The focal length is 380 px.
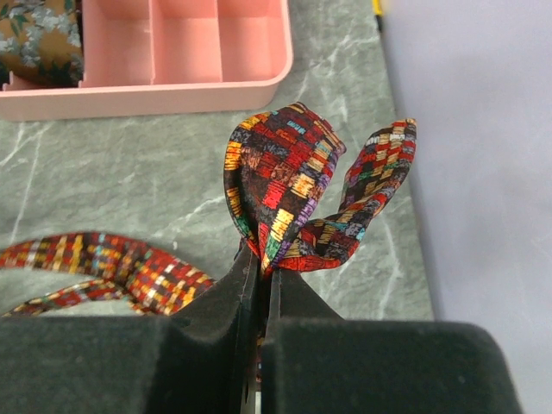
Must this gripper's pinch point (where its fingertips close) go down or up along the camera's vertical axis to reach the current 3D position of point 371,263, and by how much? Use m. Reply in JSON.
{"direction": "down", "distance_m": 0.043}

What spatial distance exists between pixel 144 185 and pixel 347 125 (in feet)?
0.753

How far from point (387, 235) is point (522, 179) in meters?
0.157

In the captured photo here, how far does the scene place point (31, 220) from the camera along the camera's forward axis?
0.375 meters

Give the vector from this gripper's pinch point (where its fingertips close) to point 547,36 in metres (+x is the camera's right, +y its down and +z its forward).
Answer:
(0.179, -0.129, 0.087)

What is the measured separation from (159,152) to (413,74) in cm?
28.7

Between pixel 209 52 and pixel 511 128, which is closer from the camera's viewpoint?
pixel 511 128

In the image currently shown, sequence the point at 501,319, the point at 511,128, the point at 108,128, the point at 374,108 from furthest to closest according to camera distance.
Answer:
the point at 374,108 > the point at 108,128 > the point at 501,319 > the point at 511,128

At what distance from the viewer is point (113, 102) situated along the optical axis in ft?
1.125

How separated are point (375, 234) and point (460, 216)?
0.287ft

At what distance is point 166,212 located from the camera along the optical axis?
0.389m

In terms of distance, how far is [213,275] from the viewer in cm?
38.6

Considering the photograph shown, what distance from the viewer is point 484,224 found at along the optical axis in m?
0.328

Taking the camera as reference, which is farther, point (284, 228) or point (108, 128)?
point (108, 128)

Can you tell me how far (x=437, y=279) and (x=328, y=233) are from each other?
0.344 m

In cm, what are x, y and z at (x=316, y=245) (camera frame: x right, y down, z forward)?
(1.4, 1.3, 12.6)

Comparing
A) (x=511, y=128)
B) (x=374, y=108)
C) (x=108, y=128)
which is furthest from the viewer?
(x=374, y=108)

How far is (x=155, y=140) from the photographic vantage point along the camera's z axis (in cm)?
39.7

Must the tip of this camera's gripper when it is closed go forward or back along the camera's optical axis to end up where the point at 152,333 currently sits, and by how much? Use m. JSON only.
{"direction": "back", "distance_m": 0.116}

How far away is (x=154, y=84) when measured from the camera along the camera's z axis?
12.62 inches

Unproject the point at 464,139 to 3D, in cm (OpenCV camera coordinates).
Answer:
(17.2, -6.2, 33.7)

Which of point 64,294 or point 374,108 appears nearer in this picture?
point 64,294

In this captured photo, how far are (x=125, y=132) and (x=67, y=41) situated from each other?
104 mm

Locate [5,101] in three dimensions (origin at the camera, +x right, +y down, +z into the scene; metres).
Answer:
(-0.228, -0.089, 0.316)

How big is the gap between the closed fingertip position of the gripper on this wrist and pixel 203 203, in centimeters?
25.6

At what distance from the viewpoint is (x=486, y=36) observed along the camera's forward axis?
289 mm

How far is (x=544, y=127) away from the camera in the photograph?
249 mm
